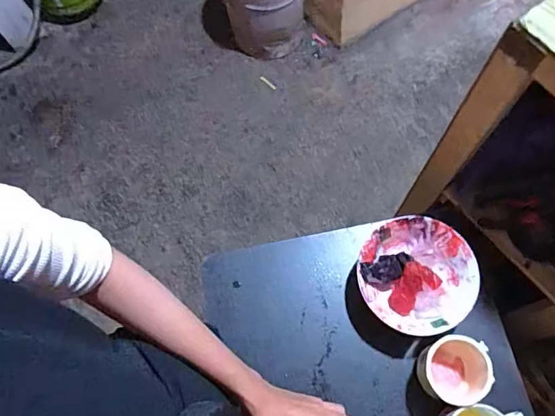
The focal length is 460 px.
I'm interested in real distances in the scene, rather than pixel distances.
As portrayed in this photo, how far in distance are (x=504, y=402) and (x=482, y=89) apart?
1.304ft

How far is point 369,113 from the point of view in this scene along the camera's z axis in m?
1.578

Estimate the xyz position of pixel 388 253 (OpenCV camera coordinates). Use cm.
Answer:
(15.9, 6.5, 63.9)

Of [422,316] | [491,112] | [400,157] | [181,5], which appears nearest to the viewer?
[491,112]

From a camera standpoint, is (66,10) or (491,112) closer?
(491,112)

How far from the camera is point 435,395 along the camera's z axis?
573 millimetres

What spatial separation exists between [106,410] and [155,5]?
5.667ft

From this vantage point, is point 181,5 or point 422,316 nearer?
point 422,316

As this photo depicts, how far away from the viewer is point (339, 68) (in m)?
1.665

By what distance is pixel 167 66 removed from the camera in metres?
1.700

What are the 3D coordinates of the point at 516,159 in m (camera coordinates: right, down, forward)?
(0.385, -0.079, 0.710)

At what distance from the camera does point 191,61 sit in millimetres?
1681

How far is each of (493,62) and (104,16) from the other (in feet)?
5.335

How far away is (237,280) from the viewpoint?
25.86 inches

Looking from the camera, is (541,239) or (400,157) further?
(400,157)

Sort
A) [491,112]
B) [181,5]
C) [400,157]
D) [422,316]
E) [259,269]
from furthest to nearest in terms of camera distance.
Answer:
1. [181,5]
2. [400,157]
3. [259,269]
4. [422,316]
5. [491,112]

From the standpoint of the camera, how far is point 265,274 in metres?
0.655

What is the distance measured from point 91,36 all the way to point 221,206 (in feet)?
2.799

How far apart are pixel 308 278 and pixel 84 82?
4.740ft

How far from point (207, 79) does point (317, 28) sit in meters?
0.446

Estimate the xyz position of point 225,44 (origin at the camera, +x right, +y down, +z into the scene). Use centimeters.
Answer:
(-18.4, -58.6, 165.1)

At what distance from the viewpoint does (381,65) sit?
1.657m

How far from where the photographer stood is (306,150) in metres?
1.534
